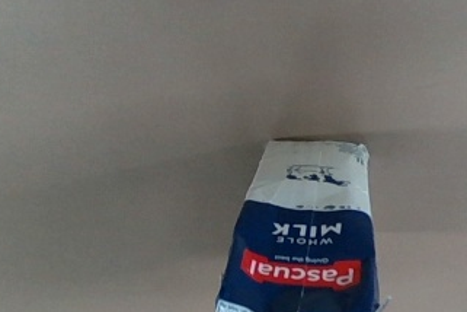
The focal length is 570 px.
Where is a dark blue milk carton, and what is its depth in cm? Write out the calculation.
Pixel: (298, 306)
Edge pixels: (223, 279), (377, 285)
Span in the image = sqrt((377 - 223)^2 + (285 - 279)^2) = 154 px
True span: about 6.9 cm
Distance from the camera = focal length * true span / span in the image = 570 * 6.9 / 154 = 25.5 cm
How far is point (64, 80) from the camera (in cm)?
40.9
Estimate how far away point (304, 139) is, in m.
0.41
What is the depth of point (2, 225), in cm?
47.4
